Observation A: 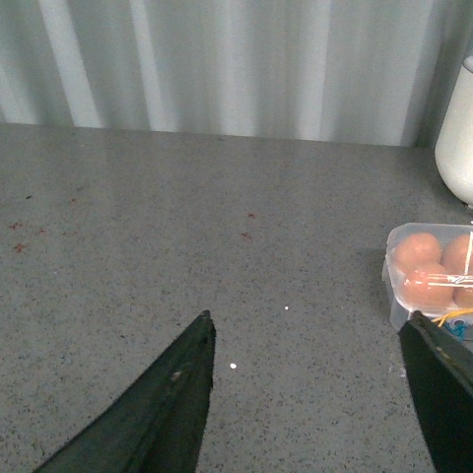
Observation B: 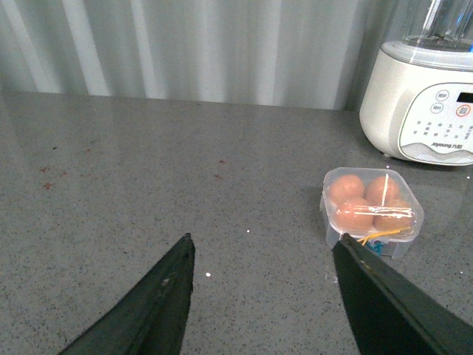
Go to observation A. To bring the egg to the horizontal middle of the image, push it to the left.
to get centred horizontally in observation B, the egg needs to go left.
